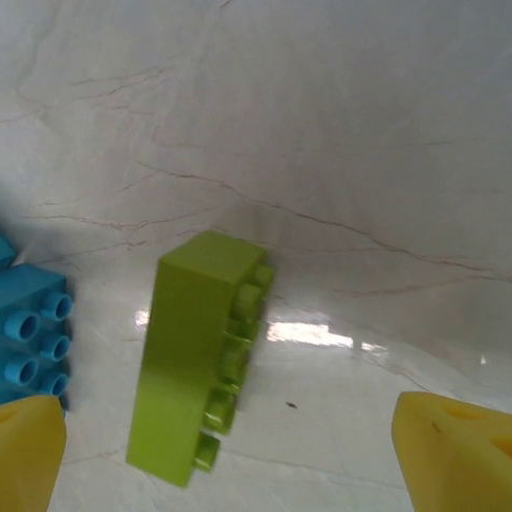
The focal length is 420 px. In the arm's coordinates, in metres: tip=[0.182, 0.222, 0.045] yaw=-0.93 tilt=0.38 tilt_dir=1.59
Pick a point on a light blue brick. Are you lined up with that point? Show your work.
Light blue brick: pixel (12, 336)
Going straight down, the gripper lands at: (265, 343)
Gap right in the image ≈ -0.070 m
Gap up in the image ≈ 0.005 m
Image right, in the arm's axes = (cos(yaw), sin(yaw)) = (cos(-0.93), sin(-0.93)) = (0.598, -0.802)
Image up, in the arm's axes = (-sin(yaw), cos(yaw)) = (0.802, 0.598)
Move = gap right * image right + gap up * image up = -0.070 * (0.598, -0.802) + 0.005 * (0.802, 0.598) = (-0.038, 0.059) m
Target = tip + move = (0.182, 0.222) + (-0.038, 0.059) = (0.144, 0.281) m
Distance to move = sqrt((-0.038)^2 + 0.059^2) = 0.070 m
Lined up (within 0.02 m)? 0.070 >= 0.02, so no
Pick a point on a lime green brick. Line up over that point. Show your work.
Lime green brick: pixel (198, 357)
Going straight down, the gripper lands at: (265, 343)
Gap right in the image ≈ -0.009 m
Gap up in the image ≈ 0.009 m, after correcting for the viewing angle (in raw pixels, the point is below the landing spot)
Image right, in the arm's axes = (cos(yaw), sin(yaw)) = (cos(-0.93), sin(-0.93)) = (0.598, -0.802)
Image up, in the arm's axes = (-sin(yaw), cos(yaw)) = (0.802, 0.598)
Move = gap right * image right + gap up * image up = -0.009 * (0.598, -0.802) + 0.009 * (0.802, 0.598) = (0.002, 0.013) m
Target = tip + move = (0.182, 0.222) + (0.002, 0.013) = (0.184, 0.235) m
Distance to move = sqrt(0.002^2 + 0.013^2) = 0.013 m
Lined up already (within 0.02 m)? 0.013 < 0.02, so yes
